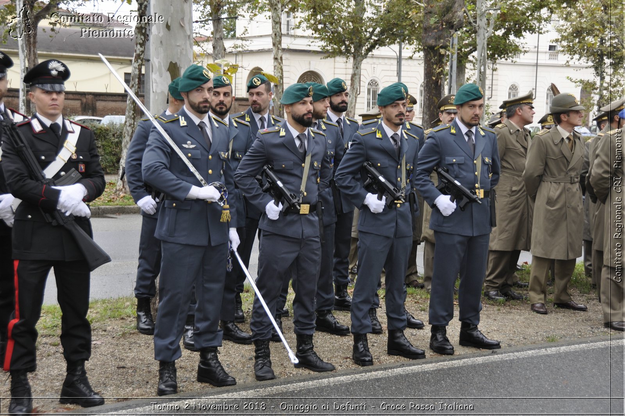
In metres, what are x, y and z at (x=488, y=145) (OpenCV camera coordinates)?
(1.60, -0.56, 5.97)

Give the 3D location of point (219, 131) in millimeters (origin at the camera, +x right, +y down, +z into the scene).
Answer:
(-696, -575, 4934)

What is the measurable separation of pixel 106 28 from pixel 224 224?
23.7 ft

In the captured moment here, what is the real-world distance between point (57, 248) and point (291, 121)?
1991 mm

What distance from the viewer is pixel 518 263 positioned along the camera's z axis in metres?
9.92

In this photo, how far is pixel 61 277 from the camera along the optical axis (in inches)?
175

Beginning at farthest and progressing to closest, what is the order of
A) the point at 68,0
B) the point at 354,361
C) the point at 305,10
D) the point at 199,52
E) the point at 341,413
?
the point at 305,10 → the point at 68,0 → the point at 199,52 → the point at 354,361 → the point at 341,413

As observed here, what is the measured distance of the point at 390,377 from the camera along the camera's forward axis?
192 inches

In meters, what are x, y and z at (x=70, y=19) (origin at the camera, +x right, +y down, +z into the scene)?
(-5.56, -4.32, 15.12)

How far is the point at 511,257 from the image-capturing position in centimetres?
802

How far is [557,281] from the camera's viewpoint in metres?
7.34

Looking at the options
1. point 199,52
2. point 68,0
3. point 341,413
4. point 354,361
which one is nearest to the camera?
point 341,413

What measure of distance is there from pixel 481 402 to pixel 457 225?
1.73 m

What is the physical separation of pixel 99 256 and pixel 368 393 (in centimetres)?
205

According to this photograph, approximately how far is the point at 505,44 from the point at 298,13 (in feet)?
69.3

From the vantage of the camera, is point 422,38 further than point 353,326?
Yes

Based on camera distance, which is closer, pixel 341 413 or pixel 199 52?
pixel 341 413

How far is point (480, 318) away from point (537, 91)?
5156 centimetres

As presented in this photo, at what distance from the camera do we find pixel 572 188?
24.0ft

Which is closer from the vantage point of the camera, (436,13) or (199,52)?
(199,52)

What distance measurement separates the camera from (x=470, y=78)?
29547 millimetres

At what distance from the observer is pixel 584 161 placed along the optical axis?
836cm

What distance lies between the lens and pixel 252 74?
7.93m
